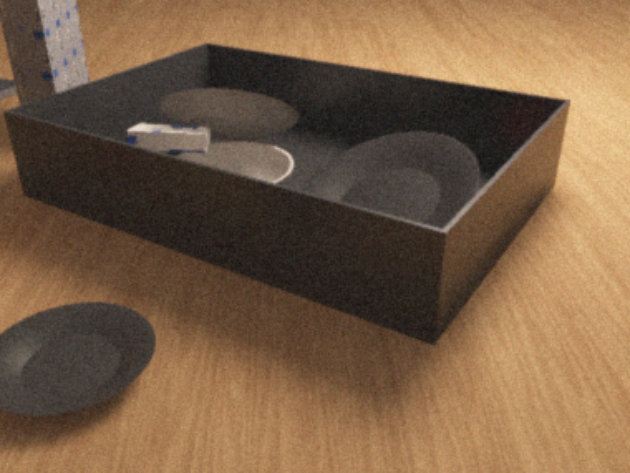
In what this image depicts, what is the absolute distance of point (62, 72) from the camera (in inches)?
40.54

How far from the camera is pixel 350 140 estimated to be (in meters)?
1.06

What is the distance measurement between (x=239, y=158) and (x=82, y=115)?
0.23 meters

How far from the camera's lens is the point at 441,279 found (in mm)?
594

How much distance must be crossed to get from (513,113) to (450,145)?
0.14m

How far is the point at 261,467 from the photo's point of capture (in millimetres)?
506

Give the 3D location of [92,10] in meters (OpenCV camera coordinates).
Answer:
(-0.659, -0.668, 1.977)

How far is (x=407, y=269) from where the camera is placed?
0.61m

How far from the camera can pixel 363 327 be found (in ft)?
2.14

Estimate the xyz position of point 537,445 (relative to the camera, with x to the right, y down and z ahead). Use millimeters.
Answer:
(172, 161, 525)

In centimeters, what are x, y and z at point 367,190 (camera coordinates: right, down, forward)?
(6.5, -5.8, 84.1)

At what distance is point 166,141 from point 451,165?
0.35m

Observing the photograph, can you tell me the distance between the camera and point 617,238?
80.0cm

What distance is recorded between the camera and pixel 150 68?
3.411 feet

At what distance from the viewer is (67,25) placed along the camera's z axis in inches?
41.93
